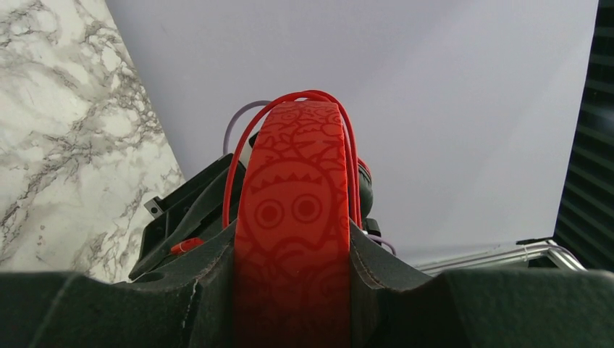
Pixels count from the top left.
- the spot at (537,192) camera depth: 81 centimeters
- 3D distance between the spot at (124,151) and the spot at (382,139): 54 centimeters
- the spot at (565,232) depth value: 238 centimeters
- measured depth of the spot at (171,52): 66 centimeters
